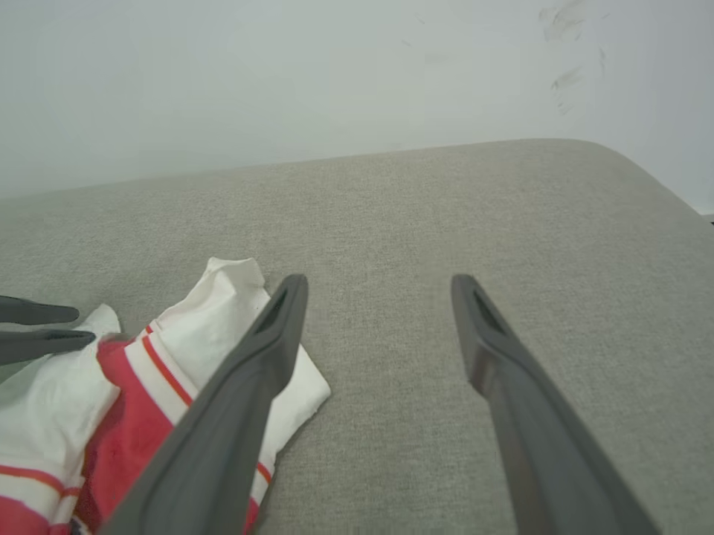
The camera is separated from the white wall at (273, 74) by 538 millimeters.
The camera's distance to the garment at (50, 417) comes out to 168 millimeters.
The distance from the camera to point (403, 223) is 323 millimeters.
